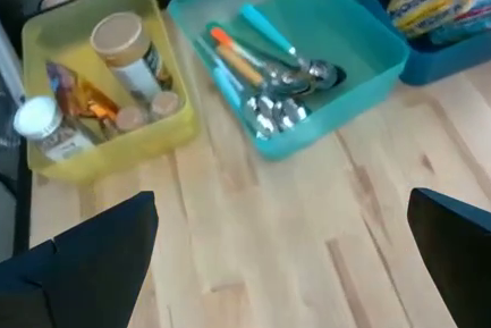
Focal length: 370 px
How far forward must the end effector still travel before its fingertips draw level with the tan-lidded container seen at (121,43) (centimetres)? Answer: Roughly 30.2 centimetres.
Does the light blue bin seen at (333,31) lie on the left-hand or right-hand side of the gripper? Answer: Easy: right.
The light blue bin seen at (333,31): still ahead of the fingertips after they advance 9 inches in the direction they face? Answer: Yes
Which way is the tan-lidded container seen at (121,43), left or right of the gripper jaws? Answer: Confirmed: left.
